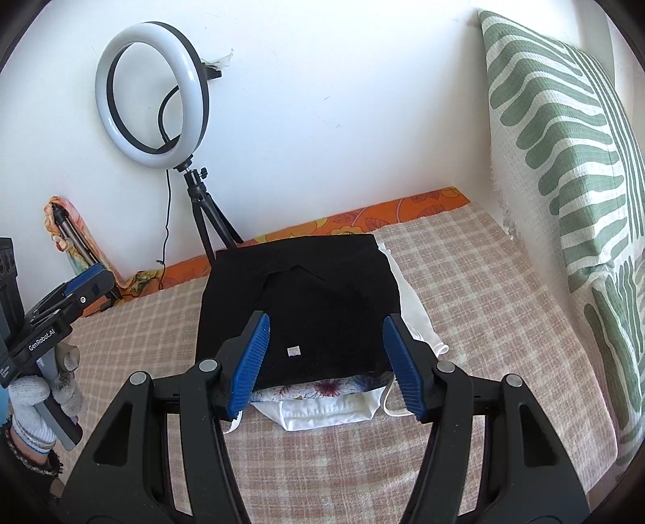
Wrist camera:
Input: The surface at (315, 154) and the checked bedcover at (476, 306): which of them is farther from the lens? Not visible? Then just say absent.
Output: the surface at (315, 154)
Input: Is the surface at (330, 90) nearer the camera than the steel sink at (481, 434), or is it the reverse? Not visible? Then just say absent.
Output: absent
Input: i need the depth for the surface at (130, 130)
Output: around 30.1 centimetres
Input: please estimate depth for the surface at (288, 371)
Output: around 23.1 centimetres
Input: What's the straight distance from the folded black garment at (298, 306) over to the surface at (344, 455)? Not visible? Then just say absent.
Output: around 17.3 centimetres
